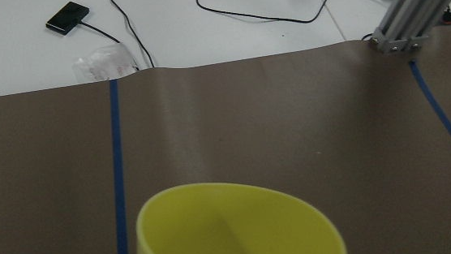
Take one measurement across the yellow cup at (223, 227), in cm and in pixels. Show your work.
Actual size ≈ 7.8 cm
Edges: (136, 227), (334, 227)
Size in the image = 334 − 136 = 198 px
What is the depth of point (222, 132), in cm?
45.1
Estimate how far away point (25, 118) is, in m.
0.473
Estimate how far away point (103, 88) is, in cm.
50.0
